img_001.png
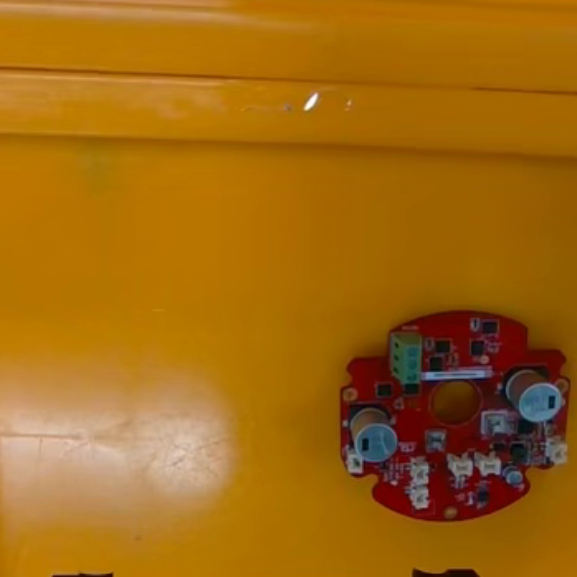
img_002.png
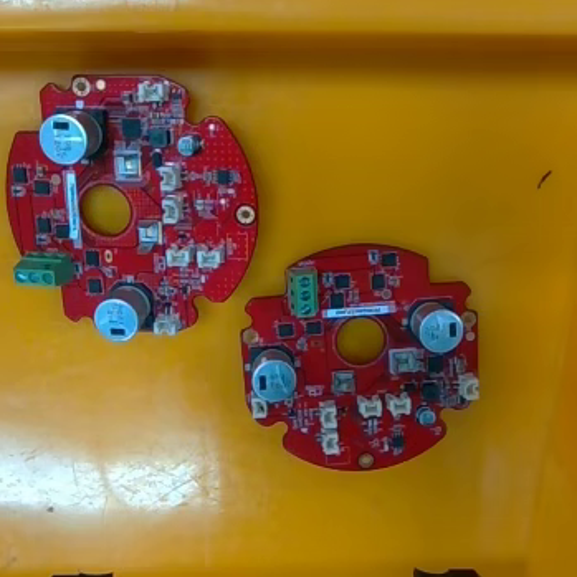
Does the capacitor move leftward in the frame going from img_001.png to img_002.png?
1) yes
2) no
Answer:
1) yes
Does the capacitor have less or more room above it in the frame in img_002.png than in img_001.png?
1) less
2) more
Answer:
1) less
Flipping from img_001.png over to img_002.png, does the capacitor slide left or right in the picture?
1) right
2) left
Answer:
2) left
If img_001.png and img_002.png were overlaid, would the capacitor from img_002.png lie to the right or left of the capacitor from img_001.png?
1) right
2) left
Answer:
2) left
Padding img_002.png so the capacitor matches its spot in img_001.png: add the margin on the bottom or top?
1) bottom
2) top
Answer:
2) top
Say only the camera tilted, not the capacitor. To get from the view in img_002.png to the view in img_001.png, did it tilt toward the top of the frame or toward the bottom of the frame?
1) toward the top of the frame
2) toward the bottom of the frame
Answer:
1) toward the top of the frame
